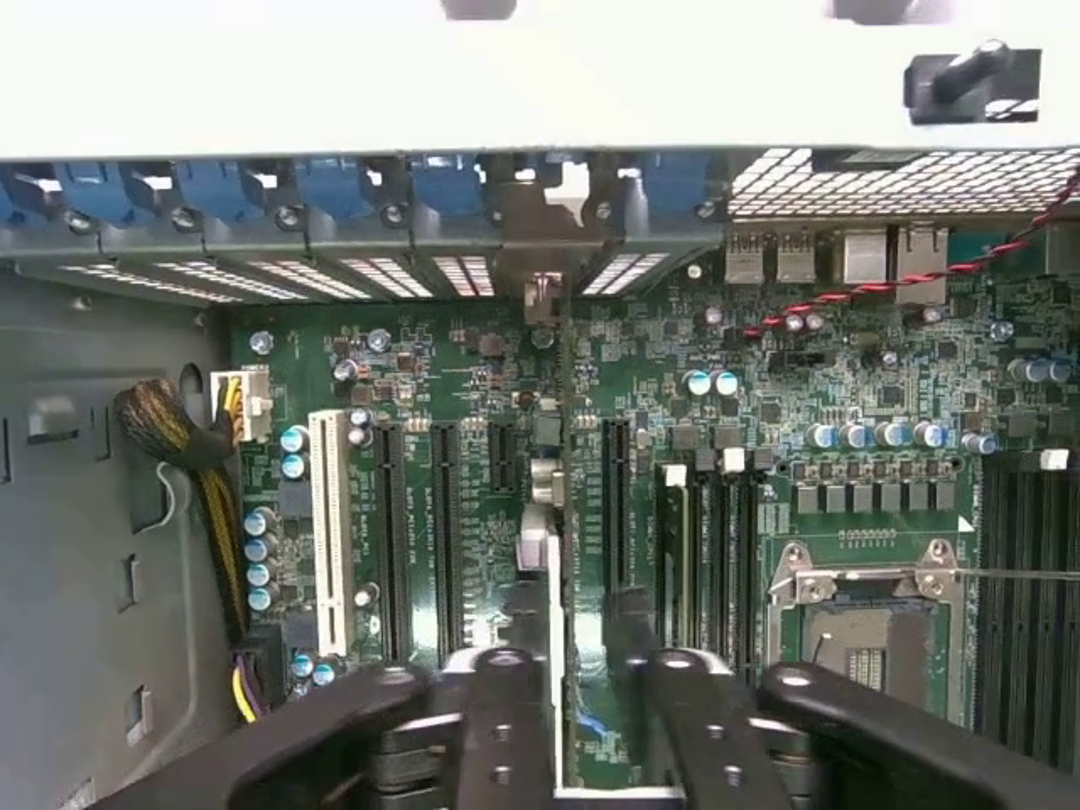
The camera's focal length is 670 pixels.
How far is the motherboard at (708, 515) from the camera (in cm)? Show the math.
Physical size ~ 27.3 cm
Opposite edges: (248, 569), (982, 483)
Size in pixels = sqrt((982 - 248)**2 + (569 - 483)**2) = 739 px
Distance = focal length * physical size / size in pixels = 670 * 27.3 / 739 = 24.8 cm
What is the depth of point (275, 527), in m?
0.240
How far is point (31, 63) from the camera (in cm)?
8.6
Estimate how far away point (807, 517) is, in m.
0.247
